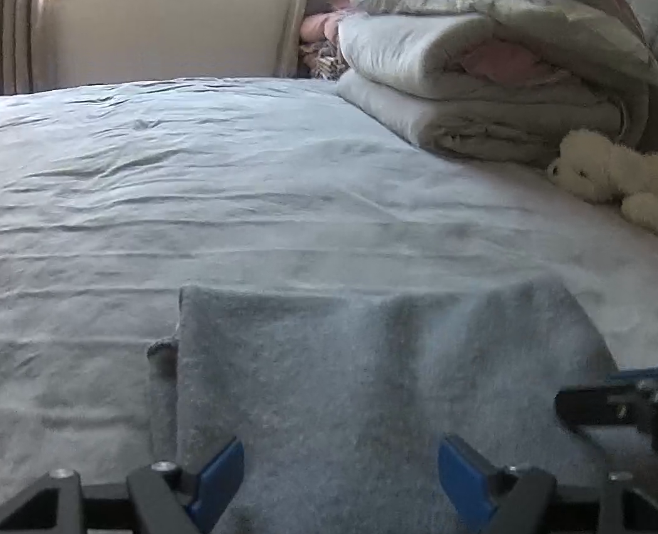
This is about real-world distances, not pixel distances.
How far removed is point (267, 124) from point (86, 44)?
193.2 cm

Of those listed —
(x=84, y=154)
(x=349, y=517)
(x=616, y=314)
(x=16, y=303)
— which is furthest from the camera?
(x=84, y=154)

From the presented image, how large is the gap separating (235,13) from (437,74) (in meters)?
1.913

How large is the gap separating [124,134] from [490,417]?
28.31 inches

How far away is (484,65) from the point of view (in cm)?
69.8

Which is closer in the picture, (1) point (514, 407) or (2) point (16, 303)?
(1) point (514, 407)

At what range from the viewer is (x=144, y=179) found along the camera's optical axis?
20.06 inches

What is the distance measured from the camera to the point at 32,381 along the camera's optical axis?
215mm

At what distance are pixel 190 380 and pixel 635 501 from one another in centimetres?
17.5

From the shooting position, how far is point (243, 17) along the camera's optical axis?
219.3 centimetres

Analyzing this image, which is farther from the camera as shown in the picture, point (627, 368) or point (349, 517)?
point (627, 368)

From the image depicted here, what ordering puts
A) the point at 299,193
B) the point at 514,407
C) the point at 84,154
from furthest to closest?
the point at 84,154, the point at 299,193, the point at 514,407

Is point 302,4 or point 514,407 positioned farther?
point 302,4

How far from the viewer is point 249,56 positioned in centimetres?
229.0

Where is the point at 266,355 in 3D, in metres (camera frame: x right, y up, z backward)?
(-0.030, -0.042, -0.220)

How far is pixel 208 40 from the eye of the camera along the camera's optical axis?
2.205 metres

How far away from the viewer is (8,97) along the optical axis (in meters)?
1.224

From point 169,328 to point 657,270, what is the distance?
20.33 inches

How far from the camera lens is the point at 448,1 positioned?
0.765m

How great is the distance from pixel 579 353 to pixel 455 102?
0.590 m

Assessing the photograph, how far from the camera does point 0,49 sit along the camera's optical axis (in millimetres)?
1793

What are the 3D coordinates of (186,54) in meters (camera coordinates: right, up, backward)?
(-0.738, 1.138, -2.208)

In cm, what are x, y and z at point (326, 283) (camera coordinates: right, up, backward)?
(-0.2, -1.2, -34.7)
